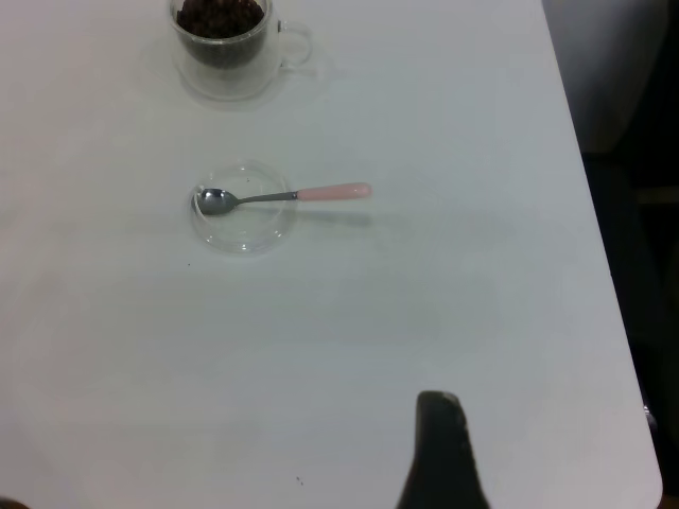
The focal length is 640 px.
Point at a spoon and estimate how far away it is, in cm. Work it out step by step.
Pixel: (215, 202)
Edge pixels: (195, 203), (369, 195)
Size in pixels = √((369 - 195)² + (203 - 195)²) = 174 px
Actual size ≈ 14.2 cm
Depth = focal length · actual size / size in pixels = 640 · 14.2 / 174 = 52.2 cm
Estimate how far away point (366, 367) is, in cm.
47.2
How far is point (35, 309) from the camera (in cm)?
48.2
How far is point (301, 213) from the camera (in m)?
0.532
